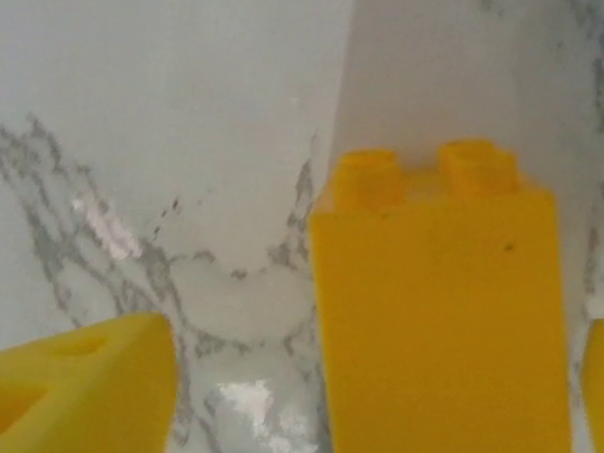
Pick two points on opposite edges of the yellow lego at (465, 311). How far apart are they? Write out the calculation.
Physical span ≈ 3.1 cm
Endpoints: (319, 325), (563, 303)
Span in the image = √((563 - 319)² + (325 - 303)²) = 245 px
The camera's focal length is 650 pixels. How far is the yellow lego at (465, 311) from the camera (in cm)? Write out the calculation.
Distance from the camera = focal length · physical span / span in the image = 650 · 3.1 / 245 = 8.2 cm
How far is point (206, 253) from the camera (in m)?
0.115
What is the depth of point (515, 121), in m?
0.112
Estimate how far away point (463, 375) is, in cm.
8.4
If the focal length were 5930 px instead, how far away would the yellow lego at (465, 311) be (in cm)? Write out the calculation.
Distance from the camera = focal length · physical span / span in the image = 5930 · 3.1 / 245 = 75.0 cm
